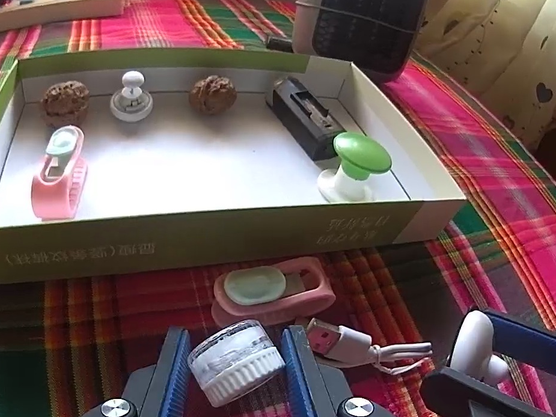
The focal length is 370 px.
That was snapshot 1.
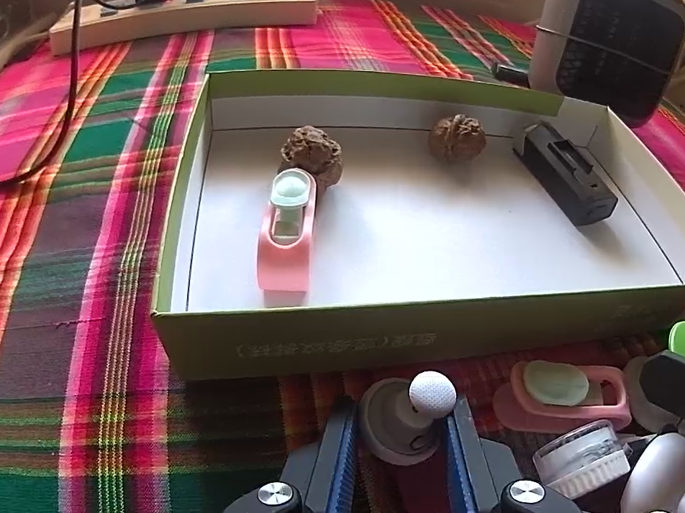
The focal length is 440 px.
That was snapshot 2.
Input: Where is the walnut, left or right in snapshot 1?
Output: Left
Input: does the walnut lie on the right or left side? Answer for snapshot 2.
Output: Right
